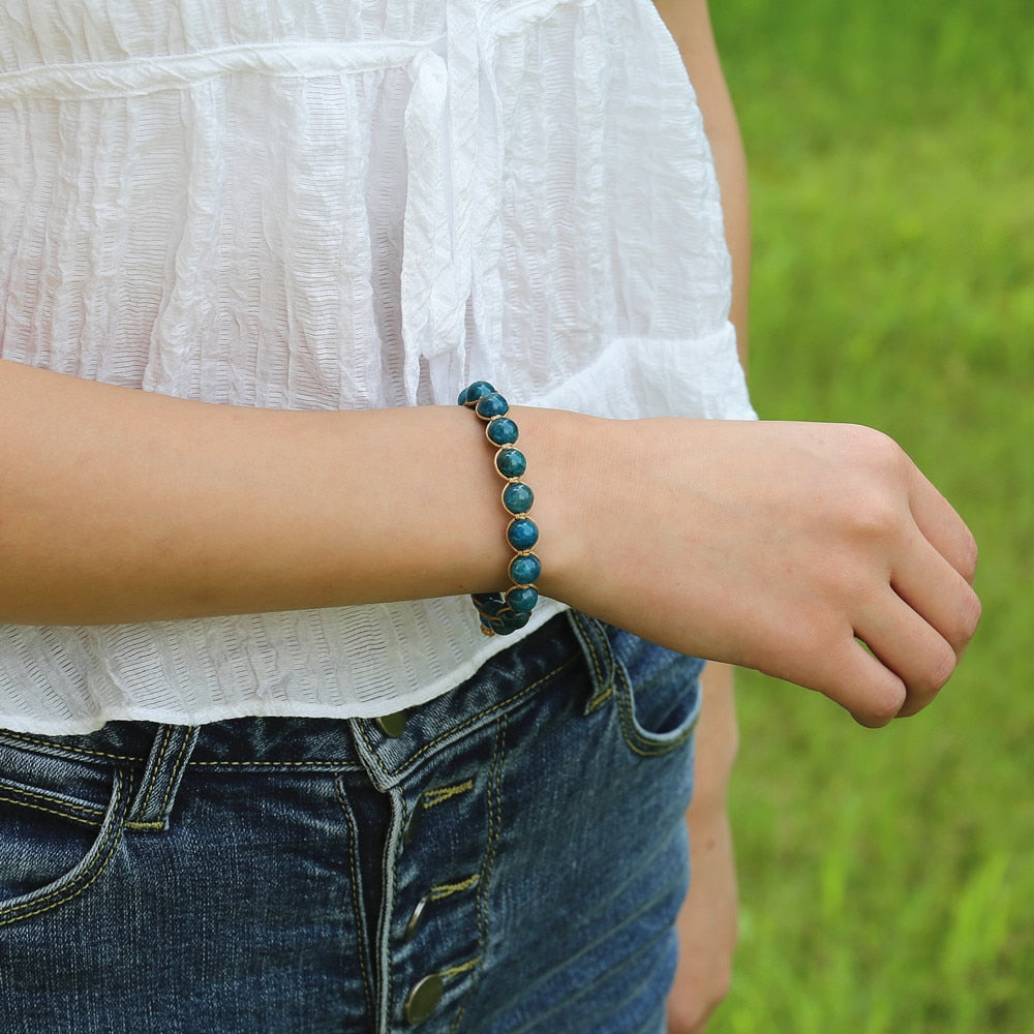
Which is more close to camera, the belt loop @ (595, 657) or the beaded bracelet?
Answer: beaded bracelet
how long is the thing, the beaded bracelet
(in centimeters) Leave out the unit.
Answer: 6.6
